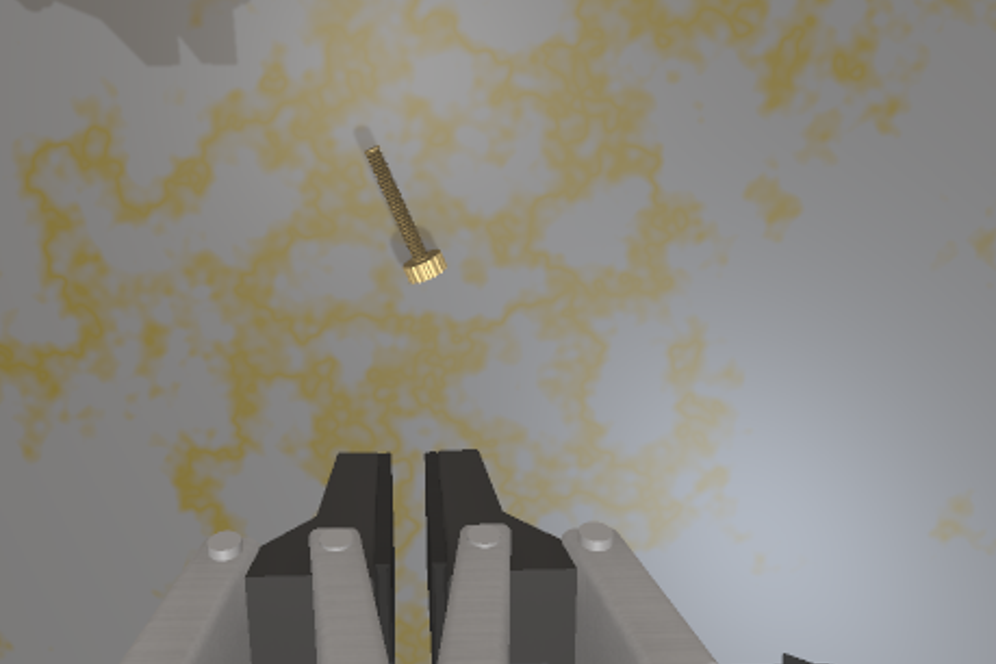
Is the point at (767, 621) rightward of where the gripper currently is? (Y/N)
Y
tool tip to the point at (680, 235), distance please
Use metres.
about 0.143m
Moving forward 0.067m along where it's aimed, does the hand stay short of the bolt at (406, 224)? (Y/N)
Y
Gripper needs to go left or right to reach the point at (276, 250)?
left
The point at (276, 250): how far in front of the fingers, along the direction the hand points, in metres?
about 0.118m
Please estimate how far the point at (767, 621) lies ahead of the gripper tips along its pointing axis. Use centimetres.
about 11.2cm
